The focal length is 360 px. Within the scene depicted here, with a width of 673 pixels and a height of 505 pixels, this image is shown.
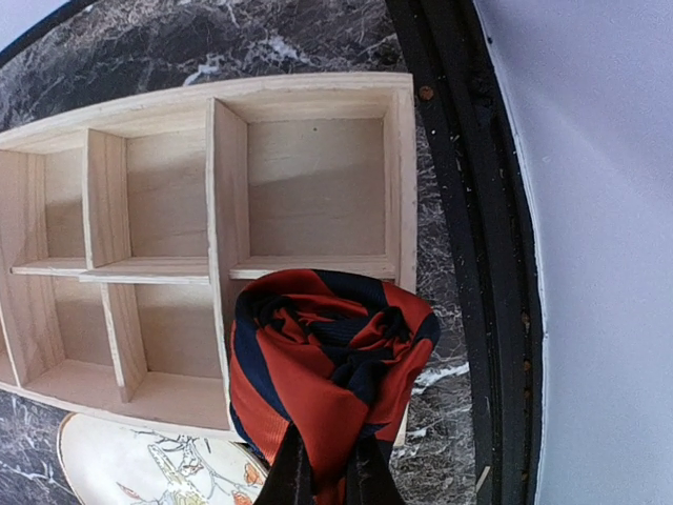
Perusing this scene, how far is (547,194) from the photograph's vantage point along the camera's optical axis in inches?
7.73

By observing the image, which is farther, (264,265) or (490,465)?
(490,465)

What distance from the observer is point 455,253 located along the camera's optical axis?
188mm

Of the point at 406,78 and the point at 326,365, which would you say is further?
the point at 406,78

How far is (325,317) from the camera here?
102mm

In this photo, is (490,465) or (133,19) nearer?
(133,19)

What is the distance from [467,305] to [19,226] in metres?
0.275

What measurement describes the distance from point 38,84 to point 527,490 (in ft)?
1.627

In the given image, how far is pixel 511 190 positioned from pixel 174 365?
234 mm

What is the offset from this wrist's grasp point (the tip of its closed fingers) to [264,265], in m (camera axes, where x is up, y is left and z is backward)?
(0.047, 0.028, -0.063)

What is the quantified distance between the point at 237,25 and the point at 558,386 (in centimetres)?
31.7

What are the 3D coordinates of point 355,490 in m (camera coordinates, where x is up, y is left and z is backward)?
(-0.049, -0.006, -0.064)

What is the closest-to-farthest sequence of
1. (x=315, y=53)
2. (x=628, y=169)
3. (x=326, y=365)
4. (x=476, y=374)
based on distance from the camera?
(x=326, y=365)
(x=628, y=169)
(x=315, y=53)
(x=476, y=374)

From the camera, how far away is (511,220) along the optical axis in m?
0.202

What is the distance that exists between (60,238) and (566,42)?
1.051ft

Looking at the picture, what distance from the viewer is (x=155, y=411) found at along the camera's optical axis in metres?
0.162

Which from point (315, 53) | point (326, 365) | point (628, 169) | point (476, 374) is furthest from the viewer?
point (476, 374)

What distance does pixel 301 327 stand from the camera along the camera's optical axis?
0.097m

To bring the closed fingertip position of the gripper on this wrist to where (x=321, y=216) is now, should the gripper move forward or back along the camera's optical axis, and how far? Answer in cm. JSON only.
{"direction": "forward", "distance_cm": 8.8}

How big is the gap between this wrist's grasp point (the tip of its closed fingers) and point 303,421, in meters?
0.022

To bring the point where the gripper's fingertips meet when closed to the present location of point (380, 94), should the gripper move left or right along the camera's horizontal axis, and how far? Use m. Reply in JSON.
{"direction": "right", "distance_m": 0.021}

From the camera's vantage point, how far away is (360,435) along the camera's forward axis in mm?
81

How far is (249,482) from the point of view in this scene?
0.669ft

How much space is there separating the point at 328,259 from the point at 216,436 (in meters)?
0.103

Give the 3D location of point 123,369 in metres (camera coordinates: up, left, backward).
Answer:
(-0.063, 0.110, -0.167)

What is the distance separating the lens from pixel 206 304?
193 millimetres

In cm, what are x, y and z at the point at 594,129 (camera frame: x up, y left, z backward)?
(6.2, -13.5, -14.0)
